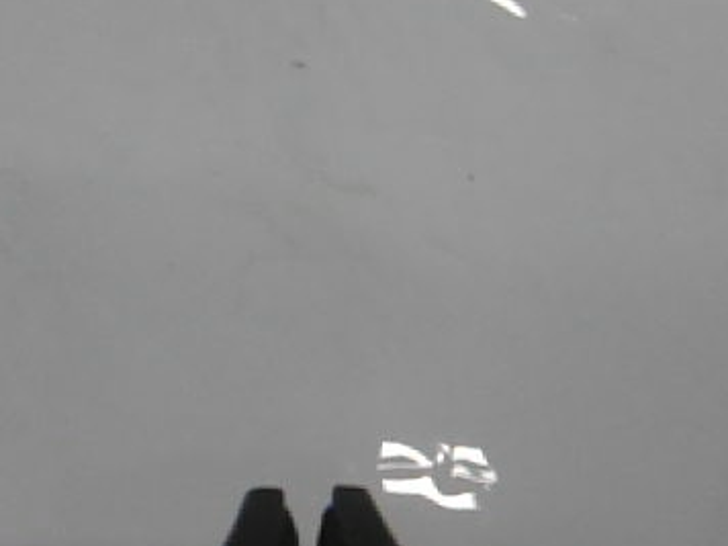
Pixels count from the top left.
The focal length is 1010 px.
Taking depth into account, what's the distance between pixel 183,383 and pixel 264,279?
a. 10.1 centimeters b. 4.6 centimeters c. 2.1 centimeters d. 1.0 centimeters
c
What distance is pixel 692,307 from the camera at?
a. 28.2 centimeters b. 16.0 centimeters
b
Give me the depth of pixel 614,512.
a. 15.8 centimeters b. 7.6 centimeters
a
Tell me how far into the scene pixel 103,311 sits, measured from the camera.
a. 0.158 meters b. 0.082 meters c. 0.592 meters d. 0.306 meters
a
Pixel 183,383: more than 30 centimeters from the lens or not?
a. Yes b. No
b
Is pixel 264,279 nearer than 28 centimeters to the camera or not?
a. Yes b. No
a
